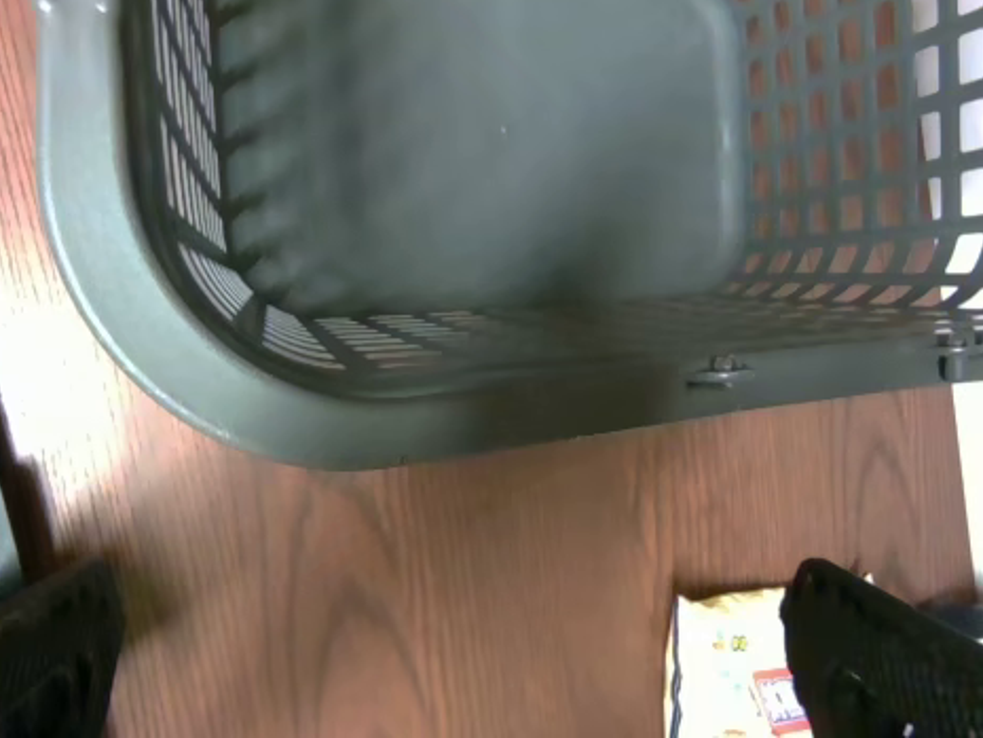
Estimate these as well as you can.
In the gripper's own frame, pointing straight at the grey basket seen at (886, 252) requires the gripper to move down.
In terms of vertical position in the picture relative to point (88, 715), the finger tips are further up.
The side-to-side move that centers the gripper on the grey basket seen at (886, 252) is 10 inches right.
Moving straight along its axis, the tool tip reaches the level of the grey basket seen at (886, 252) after 12 inches.
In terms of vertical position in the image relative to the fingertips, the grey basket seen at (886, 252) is further up.
